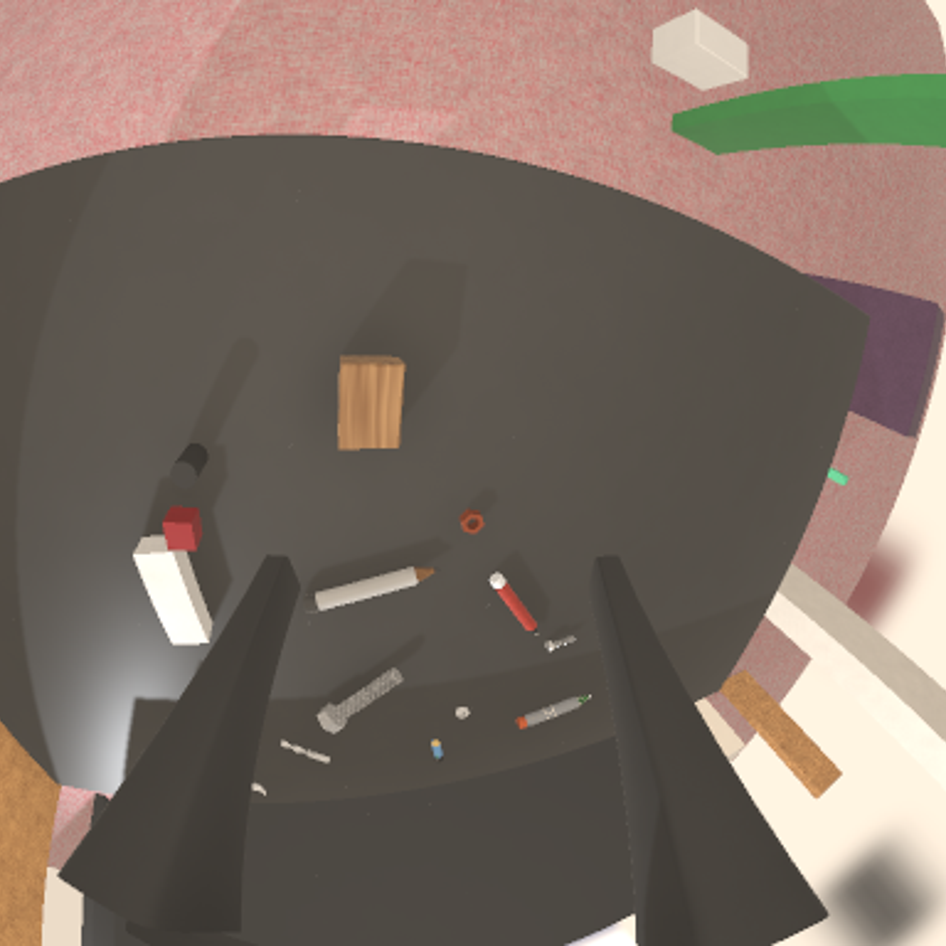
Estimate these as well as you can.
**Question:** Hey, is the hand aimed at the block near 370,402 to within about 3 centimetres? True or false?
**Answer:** false

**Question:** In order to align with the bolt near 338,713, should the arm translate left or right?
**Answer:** left

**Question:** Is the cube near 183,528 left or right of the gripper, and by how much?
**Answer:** left 18.8 centimetres

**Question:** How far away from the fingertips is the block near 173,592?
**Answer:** 27.2 centimetres

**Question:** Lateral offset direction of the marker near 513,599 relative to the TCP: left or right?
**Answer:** right

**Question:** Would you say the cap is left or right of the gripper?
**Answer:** left

